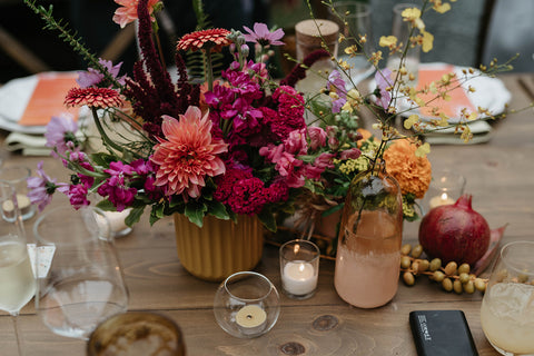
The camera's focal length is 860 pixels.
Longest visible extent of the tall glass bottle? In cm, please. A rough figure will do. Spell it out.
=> Eighteen centimetres
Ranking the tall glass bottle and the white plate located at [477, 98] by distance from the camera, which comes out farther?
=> The white plate
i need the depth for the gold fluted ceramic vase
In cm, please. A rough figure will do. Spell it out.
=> One hundred eight centimetres
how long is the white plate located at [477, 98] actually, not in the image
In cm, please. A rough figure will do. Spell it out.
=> Twenty-four centimetres
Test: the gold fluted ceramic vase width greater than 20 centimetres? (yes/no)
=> No
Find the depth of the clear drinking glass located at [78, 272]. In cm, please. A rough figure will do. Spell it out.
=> Ninety-two centimetres
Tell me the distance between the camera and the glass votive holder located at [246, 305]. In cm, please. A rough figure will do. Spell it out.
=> One hundred three centimetres
